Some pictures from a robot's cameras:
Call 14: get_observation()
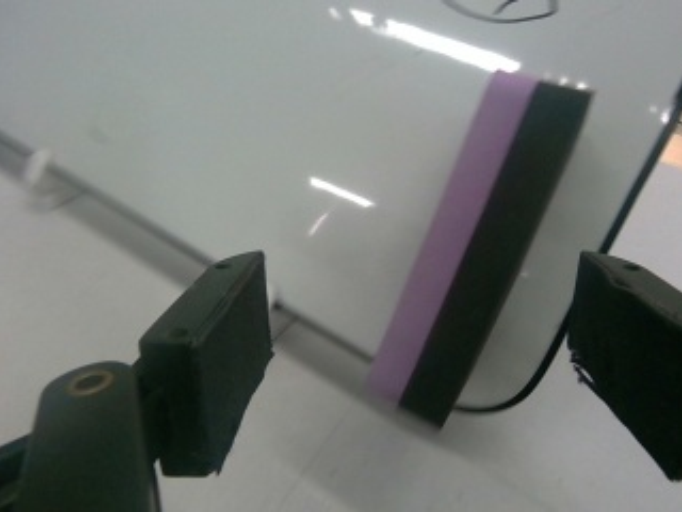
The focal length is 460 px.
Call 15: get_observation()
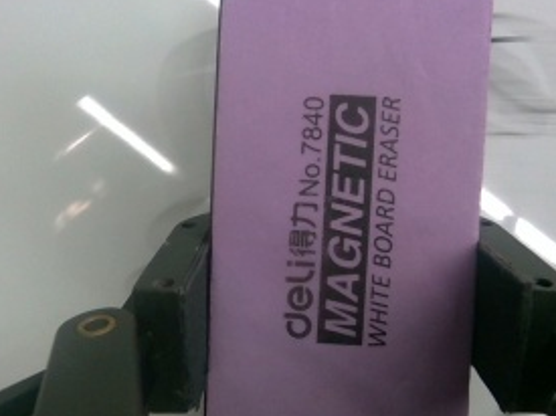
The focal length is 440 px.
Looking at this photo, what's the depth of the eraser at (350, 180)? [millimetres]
83 mm
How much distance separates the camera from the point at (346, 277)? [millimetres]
84 mm
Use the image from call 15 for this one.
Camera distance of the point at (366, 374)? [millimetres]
85 mm
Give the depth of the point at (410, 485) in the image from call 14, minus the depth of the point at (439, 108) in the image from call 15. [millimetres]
108 mm
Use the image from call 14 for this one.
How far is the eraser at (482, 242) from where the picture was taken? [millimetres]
134 mm
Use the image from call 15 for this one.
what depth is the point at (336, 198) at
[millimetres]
83 mm
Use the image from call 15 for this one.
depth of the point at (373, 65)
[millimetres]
82 mm
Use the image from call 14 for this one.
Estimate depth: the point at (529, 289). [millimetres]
170 mm
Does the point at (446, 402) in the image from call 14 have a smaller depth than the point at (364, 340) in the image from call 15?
no
